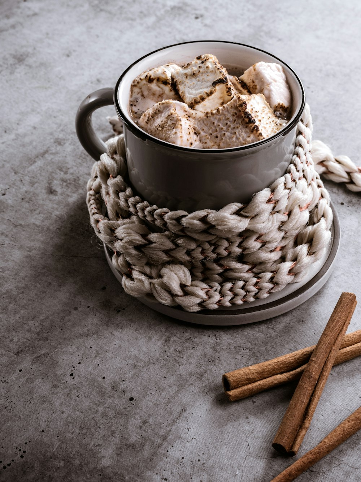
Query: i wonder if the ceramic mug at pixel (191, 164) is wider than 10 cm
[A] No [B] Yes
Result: [A] No
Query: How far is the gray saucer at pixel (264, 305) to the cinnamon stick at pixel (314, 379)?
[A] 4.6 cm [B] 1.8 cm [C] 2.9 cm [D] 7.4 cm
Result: [A] 4.6 cm
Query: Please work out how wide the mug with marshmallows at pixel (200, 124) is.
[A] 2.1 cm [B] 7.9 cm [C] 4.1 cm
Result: [B] 7.9 cm
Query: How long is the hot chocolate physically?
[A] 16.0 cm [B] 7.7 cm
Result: [B] 7.7 cm
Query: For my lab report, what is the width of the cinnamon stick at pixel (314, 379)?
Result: 1.1 cm
